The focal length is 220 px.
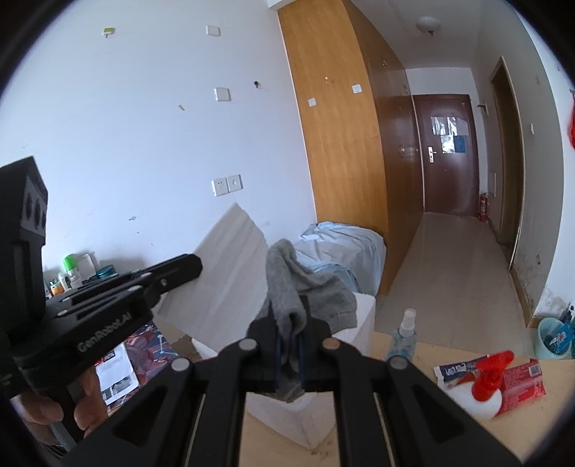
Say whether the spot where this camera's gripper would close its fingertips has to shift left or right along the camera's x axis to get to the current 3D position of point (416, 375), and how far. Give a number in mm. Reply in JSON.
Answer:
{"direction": "right", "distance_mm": 44}

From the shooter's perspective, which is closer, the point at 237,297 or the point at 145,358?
the point at 237,297

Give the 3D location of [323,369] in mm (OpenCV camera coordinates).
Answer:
(13, 46, 71)

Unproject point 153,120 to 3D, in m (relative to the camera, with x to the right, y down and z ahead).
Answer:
(-0.604, -0.557, 0.738)

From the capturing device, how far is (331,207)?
164.8cm

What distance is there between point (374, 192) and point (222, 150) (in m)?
0.996

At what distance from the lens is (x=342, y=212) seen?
1.601 metres

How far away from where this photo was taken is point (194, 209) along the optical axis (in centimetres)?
98.3

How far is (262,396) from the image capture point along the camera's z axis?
16.6 centimetres

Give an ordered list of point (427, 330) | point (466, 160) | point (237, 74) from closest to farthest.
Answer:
point (237, 74)
point (427, 330)
point (466, 160)

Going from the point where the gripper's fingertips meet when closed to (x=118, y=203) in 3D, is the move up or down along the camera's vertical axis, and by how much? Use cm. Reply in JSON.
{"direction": "up", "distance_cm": 20.7}

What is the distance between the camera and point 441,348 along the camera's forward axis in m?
0.302

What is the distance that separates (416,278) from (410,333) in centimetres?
172.5

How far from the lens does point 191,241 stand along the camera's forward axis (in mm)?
990

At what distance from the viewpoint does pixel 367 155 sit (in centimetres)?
130.4

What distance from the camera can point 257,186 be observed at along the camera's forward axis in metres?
1.264

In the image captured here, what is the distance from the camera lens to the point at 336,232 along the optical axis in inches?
60.58

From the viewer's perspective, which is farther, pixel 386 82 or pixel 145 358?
pixel 386 82

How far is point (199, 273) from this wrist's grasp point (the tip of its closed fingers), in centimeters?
7.6

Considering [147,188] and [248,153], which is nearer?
[147,188]

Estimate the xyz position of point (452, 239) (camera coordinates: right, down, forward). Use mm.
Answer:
(2040, -64, 2176)

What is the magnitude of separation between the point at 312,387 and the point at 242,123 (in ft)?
4.304

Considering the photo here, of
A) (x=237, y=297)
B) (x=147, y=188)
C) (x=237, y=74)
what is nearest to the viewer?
(x=237, y=297)

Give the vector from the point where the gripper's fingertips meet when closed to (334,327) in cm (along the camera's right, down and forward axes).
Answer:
(2.9, 1.6, 0.3)

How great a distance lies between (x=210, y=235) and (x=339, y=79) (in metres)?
1.541

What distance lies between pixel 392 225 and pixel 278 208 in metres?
0.860

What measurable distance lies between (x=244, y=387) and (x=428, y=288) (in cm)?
189.9
